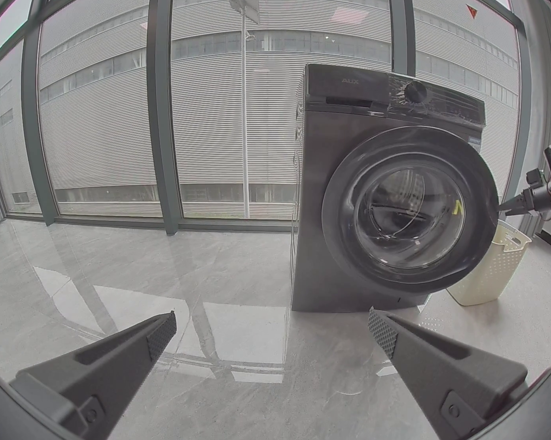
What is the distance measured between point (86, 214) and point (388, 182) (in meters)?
2.20

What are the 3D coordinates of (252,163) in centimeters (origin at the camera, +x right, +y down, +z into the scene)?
(-14.6, -35.7, 125.8)

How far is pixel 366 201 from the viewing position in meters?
0.56

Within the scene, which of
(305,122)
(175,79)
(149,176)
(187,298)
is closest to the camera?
(305,122)

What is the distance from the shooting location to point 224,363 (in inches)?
22.39

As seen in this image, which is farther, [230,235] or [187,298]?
[230,235]

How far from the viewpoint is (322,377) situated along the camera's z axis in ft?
1.75

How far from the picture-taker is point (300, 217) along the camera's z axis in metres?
0.59

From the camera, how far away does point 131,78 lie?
975 millimetres

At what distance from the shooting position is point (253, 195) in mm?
1351

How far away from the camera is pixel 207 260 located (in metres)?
1.07

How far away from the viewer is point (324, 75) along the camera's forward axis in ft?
1.37

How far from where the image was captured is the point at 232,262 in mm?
1063

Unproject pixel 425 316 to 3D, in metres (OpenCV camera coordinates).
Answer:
(0.632, 0.412, 0.711)

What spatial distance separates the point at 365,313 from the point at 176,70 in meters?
1.64

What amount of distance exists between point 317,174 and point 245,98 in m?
0.87

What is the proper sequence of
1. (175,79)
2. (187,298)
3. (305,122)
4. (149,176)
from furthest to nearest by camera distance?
(149,176) > (175,79) > (187,298) > (305,122)

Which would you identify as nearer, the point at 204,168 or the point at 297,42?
the point at 297,42

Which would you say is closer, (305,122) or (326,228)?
(305,122)

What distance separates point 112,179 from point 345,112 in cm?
163.8

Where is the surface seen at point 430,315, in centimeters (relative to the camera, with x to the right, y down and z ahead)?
(66.2, 41.3, 71.2)

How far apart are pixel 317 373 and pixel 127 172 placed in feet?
5.32

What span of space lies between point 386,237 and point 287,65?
106.3cm
